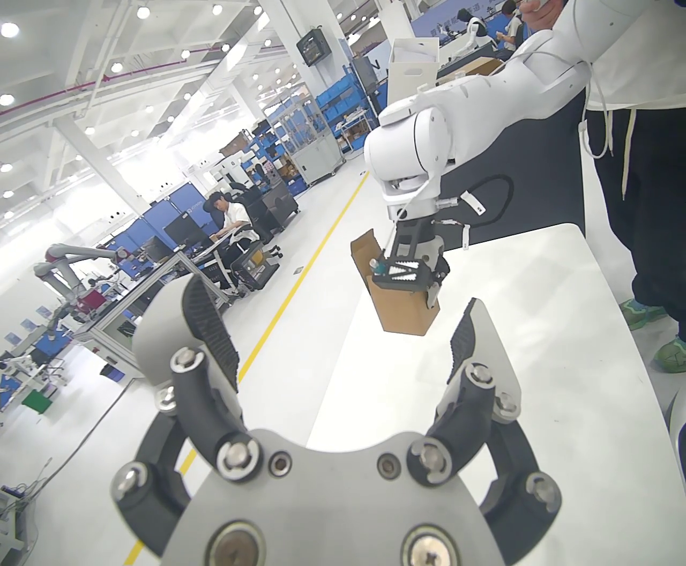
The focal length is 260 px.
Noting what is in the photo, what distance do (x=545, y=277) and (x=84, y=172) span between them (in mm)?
8682

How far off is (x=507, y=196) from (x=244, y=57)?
26.773ft

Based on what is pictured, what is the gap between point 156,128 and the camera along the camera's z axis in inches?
265.22

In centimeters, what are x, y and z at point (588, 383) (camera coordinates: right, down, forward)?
(39.5, 15.1, 37.1)

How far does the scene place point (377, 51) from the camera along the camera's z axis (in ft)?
18.99

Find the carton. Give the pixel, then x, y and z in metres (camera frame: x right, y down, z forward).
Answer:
(407,312), at (0.122, 0.044, 0.431)

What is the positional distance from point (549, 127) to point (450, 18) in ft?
21.50

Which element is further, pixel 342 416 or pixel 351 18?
pixel 351 18

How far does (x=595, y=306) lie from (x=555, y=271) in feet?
0.40

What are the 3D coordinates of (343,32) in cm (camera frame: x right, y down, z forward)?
(22.5, -636.6, 607.2)

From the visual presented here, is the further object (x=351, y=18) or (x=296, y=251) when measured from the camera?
(x=351, y=18)

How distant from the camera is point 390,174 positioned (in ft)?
1.17

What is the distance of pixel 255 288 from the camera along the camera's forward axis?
3.25m

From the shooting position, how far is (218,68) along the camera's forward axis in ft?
20.72

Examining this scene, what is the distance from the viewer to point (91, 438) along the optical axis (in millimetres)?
2714

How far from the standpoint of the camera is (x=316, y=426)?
0.59m

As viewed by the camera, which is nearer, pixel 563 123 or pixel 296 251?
pixel 563 123

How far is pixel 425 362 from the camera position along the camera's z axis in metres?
0.56
